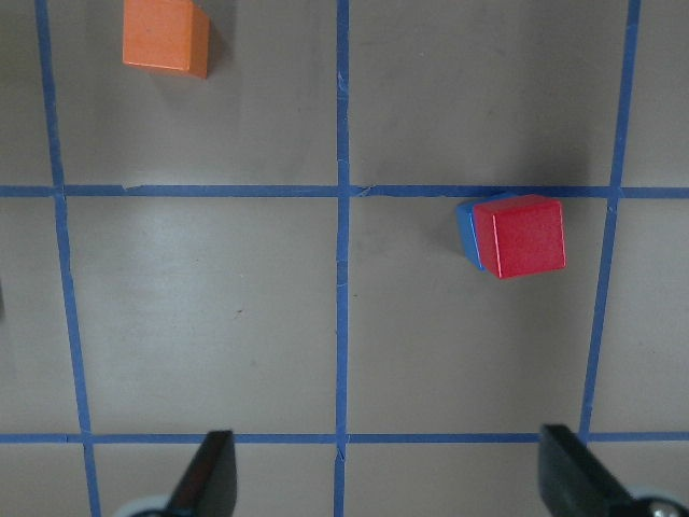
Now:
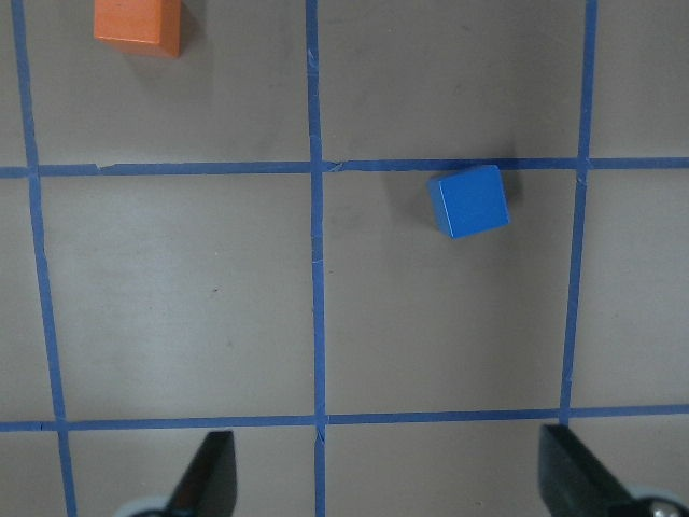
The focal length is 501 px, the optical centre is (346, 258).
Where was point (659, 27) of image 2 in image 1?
out of view
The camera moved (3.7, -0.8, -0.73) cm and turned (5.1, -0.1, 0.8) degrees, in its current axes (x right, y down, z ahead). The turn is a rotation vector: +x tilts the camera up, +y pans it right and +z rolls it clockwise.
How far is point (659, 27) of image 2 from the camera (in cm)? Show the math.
Same point in image 1: out of view, so can't triangulate
Depth by eye ≈ 43.0 cm
